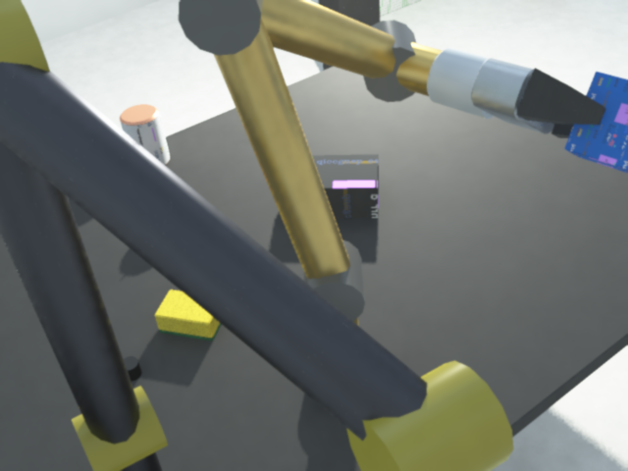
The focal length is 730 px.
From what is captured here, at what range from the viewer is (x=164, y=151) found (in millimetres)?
1397

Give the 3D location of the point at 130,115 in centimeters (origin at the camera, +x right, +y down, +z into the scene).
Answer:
(-34.2, -22.3, 135.4)

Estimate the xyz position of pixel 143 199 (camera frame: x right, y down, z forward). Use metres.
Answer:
(-0.091, -0.019, 0.391)

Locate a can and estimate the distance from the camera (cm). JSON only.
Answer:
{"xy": [146, 130], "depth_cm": 134.4}

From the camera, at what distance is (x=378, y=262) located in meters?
1.152

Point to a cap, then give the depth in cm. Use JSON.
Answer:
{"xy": [132, 368], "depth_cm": 98.9}

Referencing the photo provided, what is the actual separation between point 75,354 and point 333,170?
74.1 centimetres

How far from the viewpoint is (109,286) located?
1157mm

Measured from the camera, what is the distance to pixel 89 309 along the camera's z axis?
0.548 meters

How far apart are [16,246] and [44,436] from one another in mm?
542

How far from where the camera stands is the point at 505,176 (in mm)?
1305

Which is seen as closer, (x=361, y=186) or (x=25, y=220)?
(x=25, y=220)

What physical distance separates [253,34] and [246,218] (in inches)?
26.08

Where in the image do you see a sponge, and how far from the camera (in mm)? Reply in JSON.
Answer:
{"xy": [185, 318], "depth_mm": 1035}

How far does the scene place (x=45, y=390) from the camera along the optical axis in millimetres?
1002

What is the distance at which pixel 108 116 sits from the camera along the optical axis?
2.824 meters

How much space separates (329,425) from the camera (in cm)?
92.2

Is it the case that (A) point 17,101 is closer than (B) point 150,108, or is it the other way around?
(A) point 17,101

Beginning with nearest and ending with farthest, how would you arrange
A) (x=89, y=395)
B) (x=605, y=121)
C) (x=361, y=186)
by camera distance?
1. (x=89, y=395)
2. (x=605, y=121)
3. (x=361, y=186)

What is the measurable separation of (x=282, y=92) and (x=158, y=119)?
0.727m
